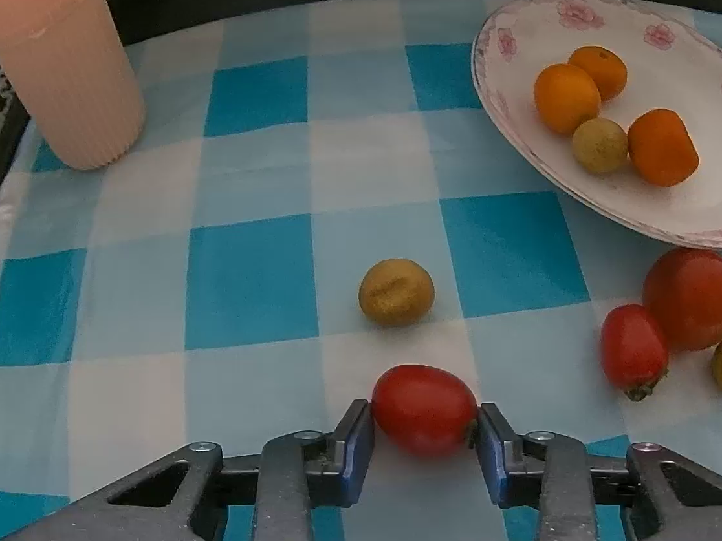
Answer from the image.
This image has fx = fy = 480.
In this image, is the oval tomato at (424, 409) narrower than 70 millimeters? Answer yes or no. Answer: yes
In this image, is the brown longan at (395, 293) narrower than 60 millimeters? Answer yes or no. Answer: yes
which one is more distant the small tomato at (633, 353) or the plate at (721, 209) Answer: the plate
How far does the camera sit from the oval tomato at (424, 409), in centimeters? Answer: 14.0 centimeters
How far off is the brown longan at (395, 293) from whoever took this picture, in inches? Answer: 6.7 inches
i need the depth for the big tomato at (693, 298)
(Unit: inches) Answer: 6.5 inches
